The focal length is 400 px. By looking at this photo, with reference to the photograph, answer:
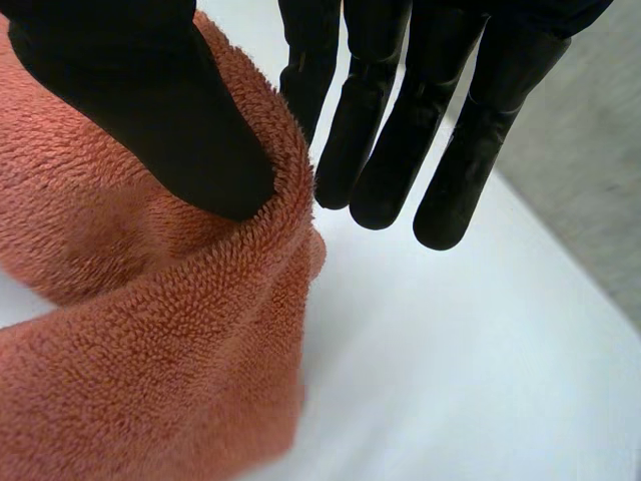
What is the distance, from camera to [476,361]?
39.2 cm

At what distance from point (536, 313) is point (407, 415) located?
0.259m

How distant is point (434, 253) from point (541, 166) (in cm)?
29.7

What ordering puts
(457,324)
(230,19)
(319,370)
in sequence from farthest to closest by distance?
(230,19), (457,324), (319,370)

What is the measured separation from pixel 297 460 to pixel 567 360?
363 mm

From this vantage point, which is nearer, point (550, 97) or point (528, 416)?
point (528, 416)

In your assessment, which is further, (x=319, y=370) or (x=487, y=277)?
(x=487, y=277)

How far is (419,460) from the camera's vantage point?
0.313 meters

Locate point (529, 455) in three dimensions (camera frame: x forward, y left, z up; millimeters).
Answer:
(360, -196, -201)

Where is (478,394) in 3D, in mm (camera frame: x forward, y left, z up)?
(371, -152, -149)

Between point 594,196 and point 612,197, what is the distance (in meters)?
0.022

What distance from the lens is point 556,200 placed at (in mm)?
609

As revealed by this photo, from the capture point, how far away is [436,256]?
1.462 feet

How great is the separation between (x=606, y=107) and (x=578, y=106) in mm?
33

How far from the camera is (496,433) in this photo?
1.168ft

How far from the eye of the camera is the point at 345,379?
31.8 centimetres

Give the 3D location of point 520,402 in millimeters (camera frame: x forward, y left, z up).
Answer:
(390, -203, -165)

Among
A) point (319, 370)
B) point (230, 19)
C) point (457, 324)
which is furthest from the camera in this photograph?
point (230, 19)

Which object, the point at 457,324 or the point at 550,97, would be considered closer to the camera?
the point at 457,324

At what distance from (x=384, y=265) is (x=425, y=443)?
162 millimetres

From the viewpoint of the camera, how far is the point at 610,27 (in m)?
0.498

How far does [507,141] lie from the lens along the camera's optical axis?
62.7 centimetres

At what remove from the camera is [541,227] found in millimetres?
623
